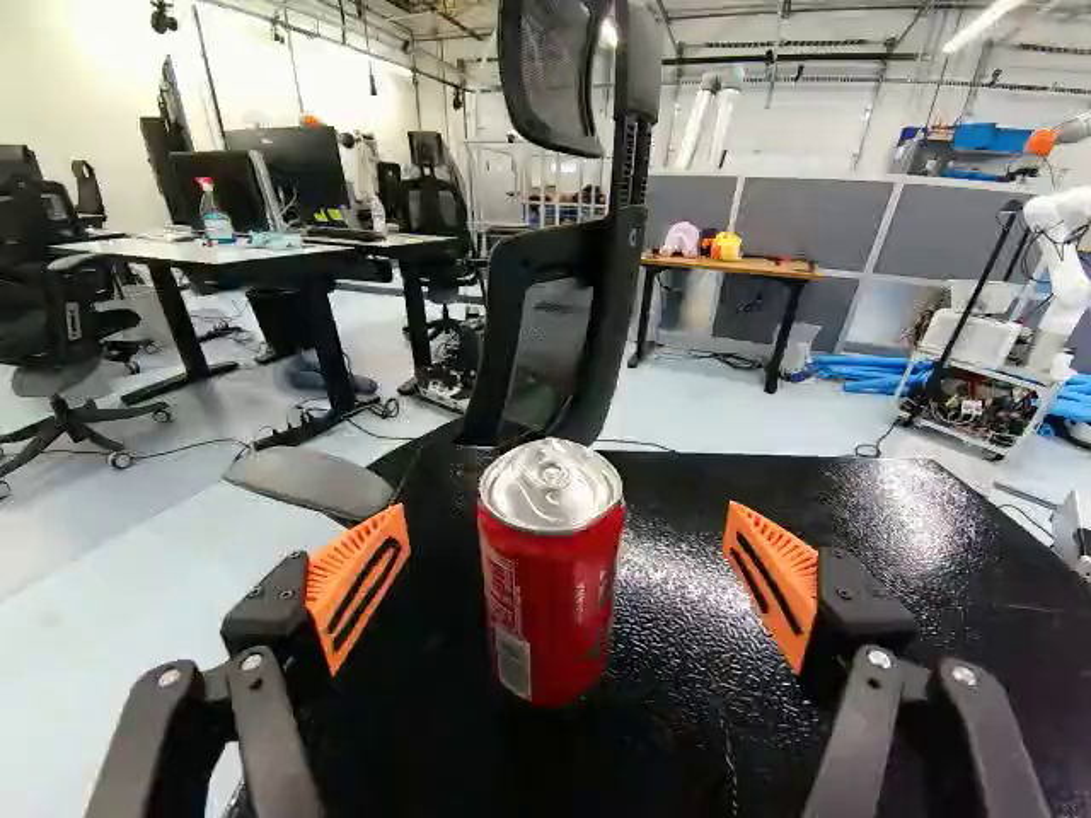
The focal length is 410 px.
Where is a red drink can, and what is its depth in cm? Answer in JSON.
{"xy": [549, 597], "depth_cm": 14.4}
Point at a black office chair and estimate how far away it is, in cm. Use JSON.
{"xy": [571, 326], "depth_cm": 49.0}
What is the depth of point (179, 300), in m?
2.113
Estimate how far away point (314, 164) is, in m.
1.737
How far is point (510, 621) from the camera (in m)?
0.155
